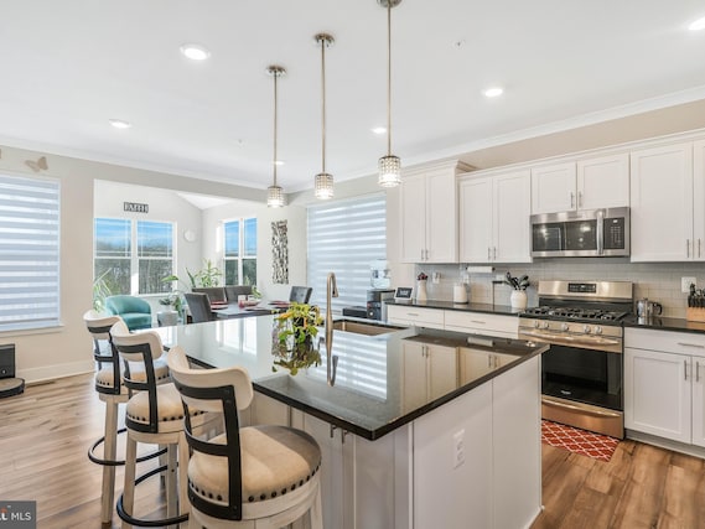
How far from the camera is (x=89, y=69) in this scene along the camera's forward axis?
9.02 feet

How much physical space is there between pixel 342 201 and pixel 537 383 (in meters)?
4.38

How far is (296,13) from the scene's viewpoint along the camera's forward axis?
217 centimetres

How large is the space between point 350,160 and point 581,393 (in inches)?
147

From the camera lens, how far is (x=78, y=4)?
2064mm

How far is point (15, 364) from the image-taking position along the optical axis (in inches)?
167

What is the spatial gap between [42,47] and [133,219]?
20.7ft

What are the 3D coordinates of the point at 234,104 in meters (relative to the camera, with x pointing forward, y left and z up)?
(3.38, 1.05, 1.42)

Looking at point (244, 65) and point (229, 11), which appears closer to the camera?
point (229, 11)

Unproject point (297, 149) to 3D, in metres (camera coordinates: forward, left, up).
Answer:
(4.70, 0.67, 1.42)

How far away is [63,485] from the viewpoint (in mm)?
2339

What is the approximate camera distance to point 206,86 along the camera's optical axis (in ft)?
9.93

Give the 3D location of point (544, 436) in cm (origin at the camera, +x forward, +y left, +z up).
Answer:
(307, -153, -137)

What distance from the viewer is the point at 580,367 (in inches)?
124

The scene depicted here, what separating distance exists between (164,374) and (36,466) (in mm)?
1347

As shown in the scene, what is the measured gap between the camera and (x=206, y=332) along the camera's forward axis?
2523 millimetres

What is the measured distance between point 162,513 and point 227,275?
7021mm

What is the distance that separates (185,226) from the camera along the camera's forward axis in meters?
9.04

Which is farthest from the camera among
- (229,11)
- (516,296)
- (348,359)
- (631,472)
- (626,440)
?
(516,296)

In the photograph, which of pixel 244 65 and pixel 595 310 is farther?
pixel 595 310

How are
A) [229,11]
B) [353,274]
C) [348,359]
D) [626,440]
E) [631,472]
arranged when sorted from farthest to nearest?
[353,274] → [626,440] → [631,472] → [229,11] → [348,359]

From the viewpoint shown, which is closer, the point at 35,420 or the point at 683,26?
the point at 683,26

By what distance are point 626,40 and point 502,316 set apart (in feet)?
7.40
